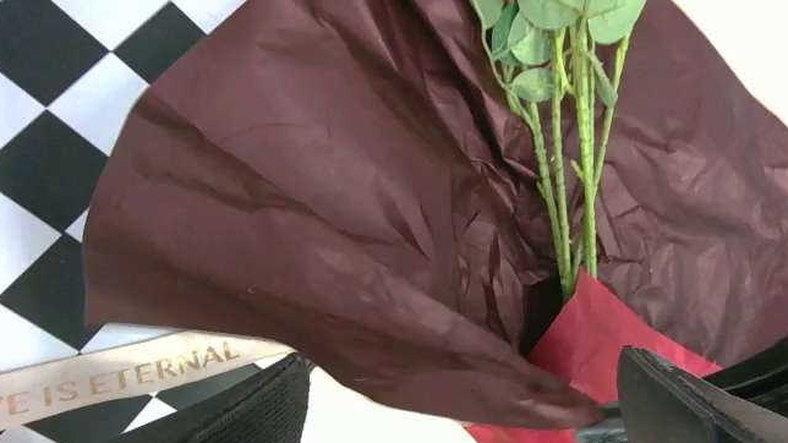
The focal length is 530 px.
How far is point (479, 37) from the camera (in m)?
0.300
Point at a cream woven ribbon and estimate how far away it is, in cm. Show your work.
Position in the image: (12, 398)
Edges: (105, 350), (117, 397)
Size in pixels = sqrt((117 - 105)^2 + (397 - 350)^2) = 49 px
Physical size: about 2.1 cm
Distance = focal length * physical size / size in pixels = 530 * 2.1 / 49 = 22.7 cm
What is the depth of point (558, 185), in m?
0.330
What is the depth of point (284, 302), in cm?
24.7
